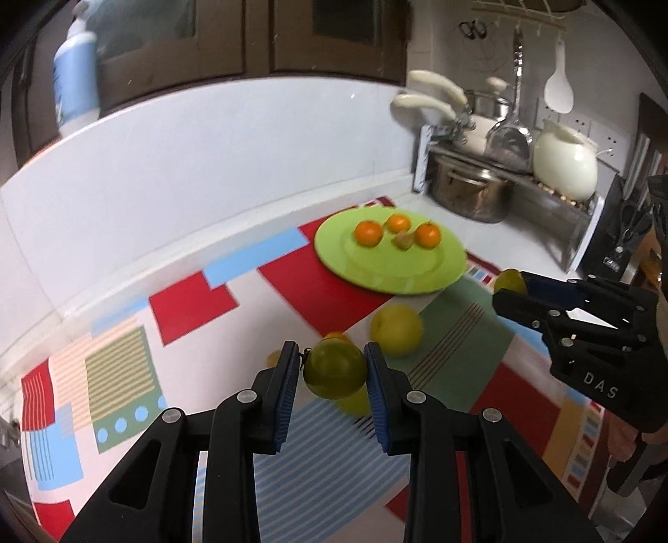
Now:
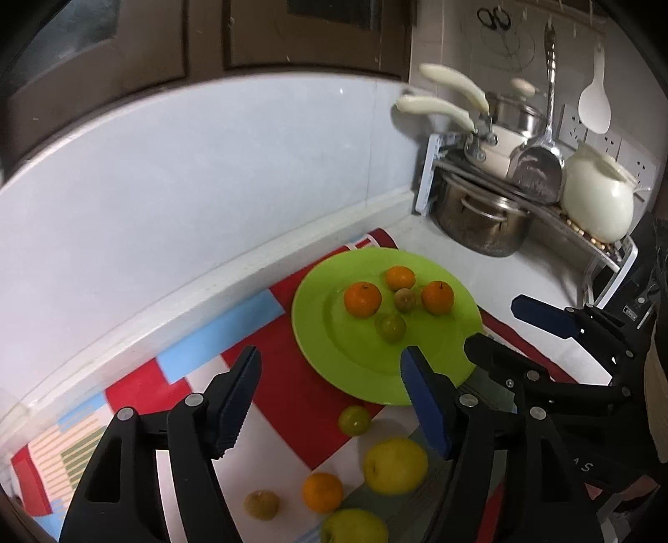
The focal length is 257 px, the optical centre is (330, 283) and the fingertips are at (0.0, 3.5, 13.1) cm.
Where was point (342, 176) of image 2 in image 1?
[354, 154]
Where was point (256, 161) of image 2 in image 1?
[293, 135]
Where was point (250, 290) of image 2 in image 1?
[282, 227]
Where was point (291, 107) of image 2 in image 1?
[318, 101]
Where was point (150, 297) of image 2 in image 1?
[204, 221]
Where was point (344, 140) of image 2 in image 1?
[355, 129]
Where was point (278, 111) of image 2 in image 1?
[309, 103]
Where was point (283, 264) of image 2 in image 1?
[308, 211]
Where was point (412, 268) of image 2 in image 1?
[408, 217]
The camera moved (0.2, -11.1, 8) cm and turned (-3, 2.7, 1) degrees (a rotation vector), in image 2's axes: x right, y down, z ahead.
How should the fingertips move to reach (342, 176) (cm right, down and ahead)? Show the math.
Match in image 1: (354, 154)
Lens distortion: too large to triangulate
Estimated depth ≈ 31.8 cm
Right of the camera ≈ 1.5 cm
Down from the camera ≈ -14.2 cm
Offset = (right, down, depth) − fingertips = (1.5, -14.2, 31.8) − (0.0, 3.5, 13.1) = (1.5, -17.7, 18.7) cm
Would the fingertips close on that exact spot? no
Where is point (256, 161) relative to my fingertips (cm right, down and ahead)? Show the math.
Match in image 1: (293, 135)
Lens distortion: too large to triangulate
Estimated depth ≈ 22.4 cm
Right of the camera ≈ -7.2 cm
Down from the camera ≈ -12.0 cm
Offset = (right, down, depth) − fingertips = (-7.2, -12.0, 22.4) − (0.0, 3.5, 13.1) = (-7.2, -15.5, 9.3) cm
Would the fingertips close on that exact spot? no
